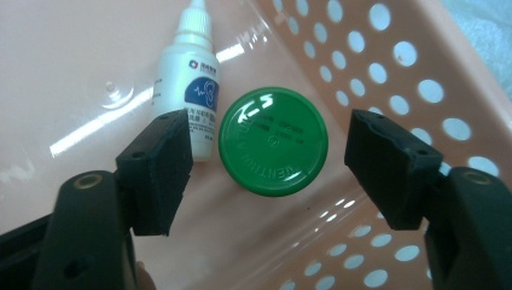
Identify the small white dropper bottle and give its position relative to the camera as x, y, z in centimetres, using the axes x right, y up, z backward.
(-2.9, 3.2, -11.8)

